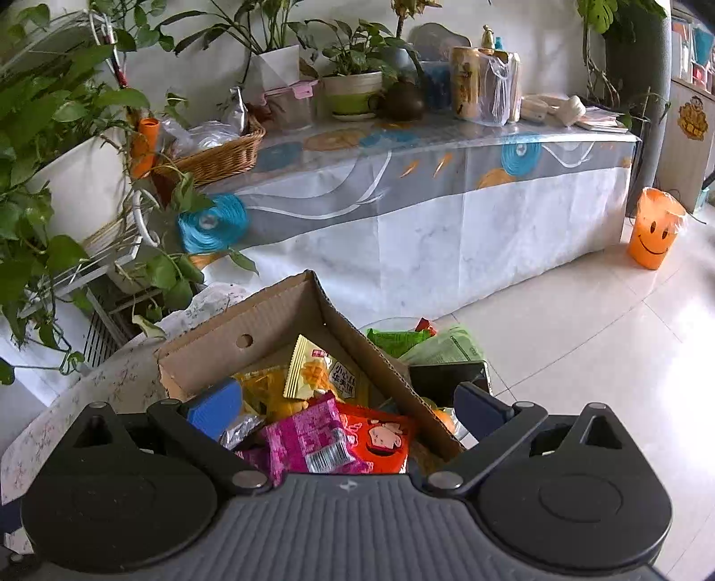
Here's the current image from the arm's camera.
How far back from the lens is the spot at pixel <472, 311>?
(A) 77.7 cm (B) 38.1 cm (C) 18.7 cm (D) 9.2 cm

A

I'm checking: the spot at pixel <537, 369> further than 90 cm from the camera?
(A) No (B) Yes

A

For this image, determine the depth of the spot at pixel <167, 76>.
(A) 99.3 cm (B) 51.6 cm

B

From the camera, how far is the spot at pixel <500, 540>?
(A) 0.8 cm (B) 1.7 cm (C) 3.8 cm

C

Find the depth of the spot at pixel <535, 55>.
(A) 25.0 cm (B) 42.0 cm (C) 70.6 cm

C

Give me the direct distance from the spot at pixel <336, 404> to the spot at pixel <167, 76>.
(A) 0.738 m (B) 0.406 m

A

